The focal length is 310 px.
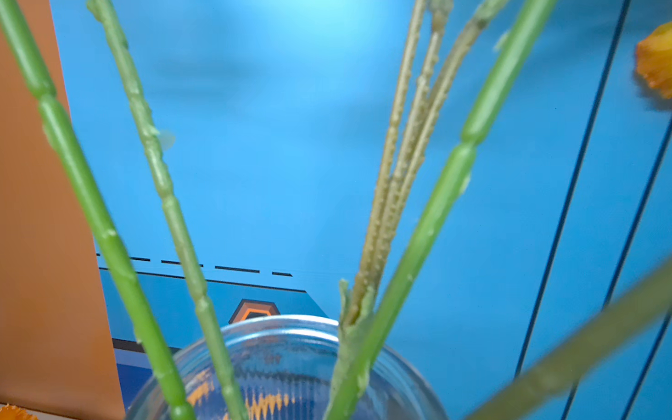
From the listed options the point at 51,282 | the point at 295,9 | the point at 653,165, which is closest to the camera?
the point at 295,9

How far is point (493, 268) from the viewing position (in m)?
0.217

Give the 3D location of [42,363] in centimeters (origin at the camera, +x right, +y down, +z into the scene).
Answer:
(-28.3, 13.9, 25.3)

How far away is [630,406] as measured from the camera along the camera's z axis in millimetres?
239

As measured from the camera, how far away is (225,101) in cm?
19.1

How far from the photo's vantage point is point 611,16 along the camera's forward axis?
0.593ft

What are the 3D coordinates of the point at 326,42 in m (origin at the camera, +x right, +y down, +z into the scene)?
(-0.007, -0.090, 0.183)

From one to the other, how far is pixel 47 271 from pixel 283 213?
213 mm

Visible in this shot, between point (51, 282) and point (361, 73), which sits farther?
point (51, 282)

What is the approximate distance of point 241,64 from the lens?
18.6 centimetres

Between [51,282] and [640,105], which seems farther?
[51,282]

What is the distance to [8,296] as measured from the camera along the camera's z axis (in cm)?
23.5

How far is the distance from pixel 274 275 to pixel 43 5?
22.3 centimetres

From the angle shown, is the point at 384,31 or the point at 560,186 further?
the point at 560,186

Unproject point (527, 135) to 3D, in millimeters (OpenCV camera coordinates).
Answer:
(106, -39, 195)

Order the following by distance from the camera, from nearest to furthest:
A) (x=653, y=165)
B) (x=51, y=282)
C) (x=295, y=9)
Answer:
(x=295, y=9)
(x=653, y=165)
(x=51, y=282)

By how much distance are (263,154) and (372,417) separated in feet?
0.516

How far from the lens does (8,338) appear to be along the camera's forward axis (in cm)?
24.7

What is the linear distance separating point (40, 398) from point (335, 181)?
1.193ft

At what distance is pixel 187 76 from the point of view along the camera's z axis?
0.615 feet

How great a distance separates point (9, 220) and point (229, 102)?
21.3 centimetres

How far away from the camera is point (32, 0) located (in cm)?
17.6

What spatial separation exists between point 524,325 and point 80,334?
0.356m
